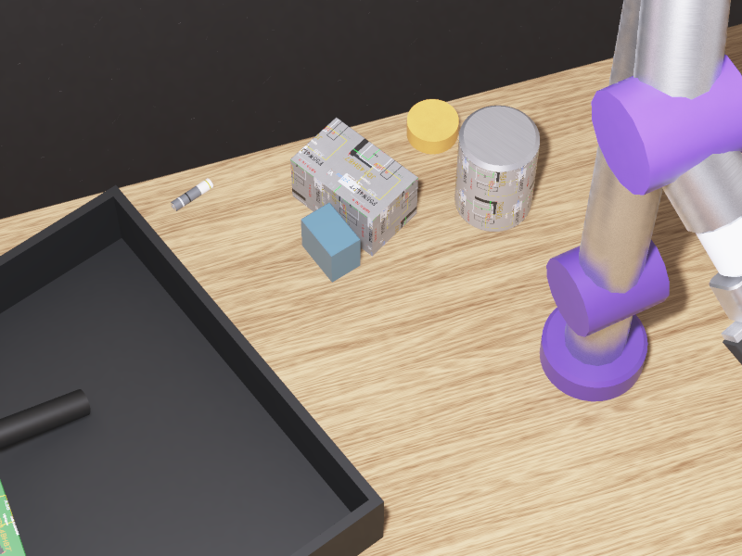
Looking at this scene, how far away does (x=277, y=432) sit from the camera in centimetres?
175.0

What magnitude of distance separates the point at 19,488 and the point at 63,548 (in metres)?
0.070

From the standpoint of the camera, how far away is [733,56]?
196.9cm

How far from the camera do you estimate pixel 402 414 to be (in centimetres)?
176.3

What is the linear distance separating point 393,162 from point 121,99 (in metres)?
0.566

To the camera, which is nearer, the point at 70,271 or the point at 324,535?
the point at 324,535

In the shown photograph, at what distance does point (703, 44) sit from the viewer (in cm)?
121.3

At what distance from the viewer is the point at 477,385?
1779 millimetres

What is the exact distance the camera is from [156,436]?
1748 mm

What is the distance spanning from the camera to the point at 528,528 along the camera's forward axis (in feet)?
5.600

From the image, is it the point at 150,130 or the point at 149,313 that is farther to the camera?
the point at 150,130

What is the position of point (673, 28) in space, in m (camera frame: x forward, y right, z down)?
(1.209, 0.187, -0.154)

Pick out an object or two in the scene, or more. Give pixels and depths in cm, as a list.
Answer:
- can (496,168): 176.9 cm
- block (330,242): 179.9 cm

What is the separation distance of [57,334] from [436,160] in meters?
0.401

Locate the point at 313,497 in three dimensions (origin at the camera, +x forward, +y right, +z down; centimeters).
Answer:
(171.8, -5.0, 19.2)

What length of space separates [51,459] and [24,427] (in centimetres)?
4.3

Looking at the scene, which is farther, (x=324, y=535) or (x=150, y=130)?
(x=150, y=130)

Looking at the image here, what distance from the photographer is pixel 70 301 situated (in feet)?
5.967
